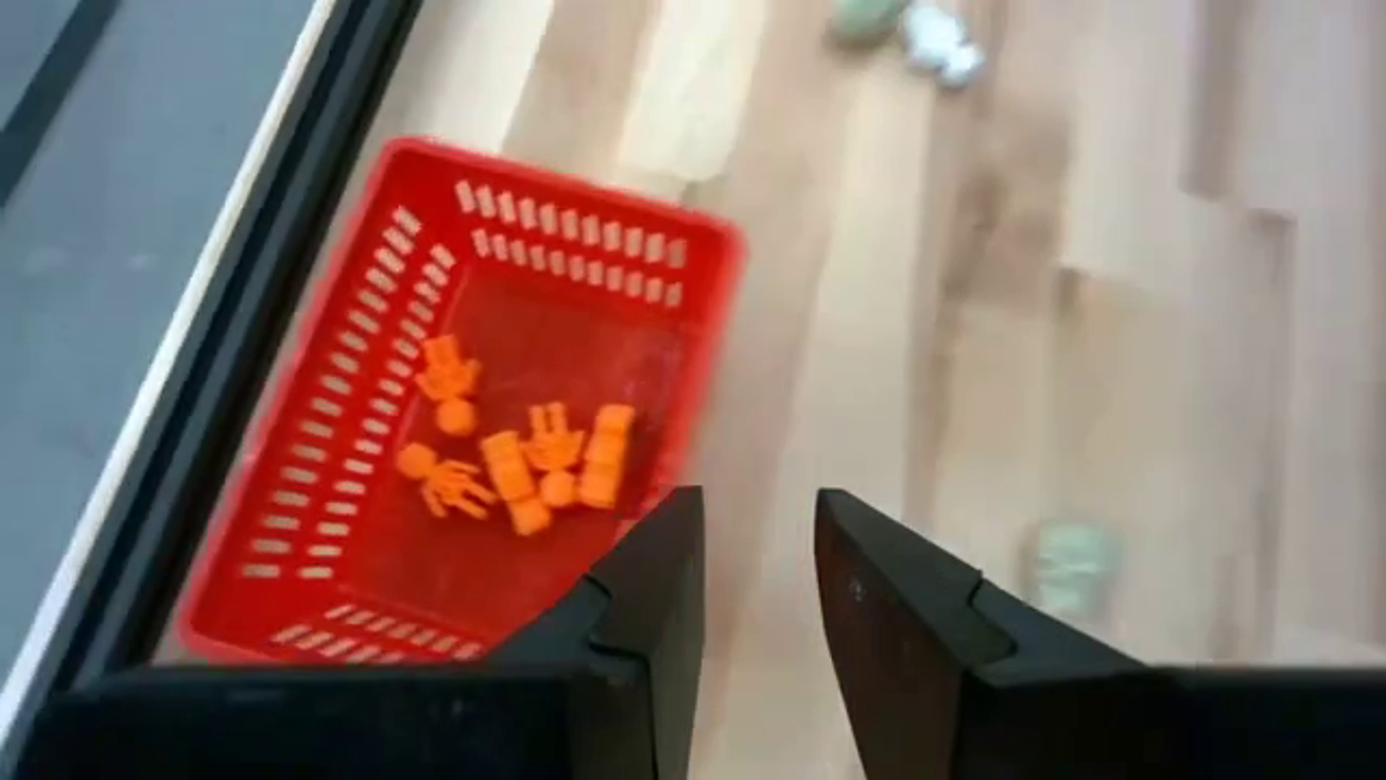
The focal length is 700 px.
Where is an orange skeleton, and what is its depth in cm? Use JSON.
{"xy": [449, 488], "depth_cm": 22.7}
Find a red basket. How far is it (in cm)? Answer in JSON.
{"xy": [574, 278], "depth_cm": 25.0}
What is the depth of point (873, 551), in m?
0.08
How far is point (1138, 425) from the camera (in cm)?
25.1
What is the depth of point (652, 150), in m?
0.27
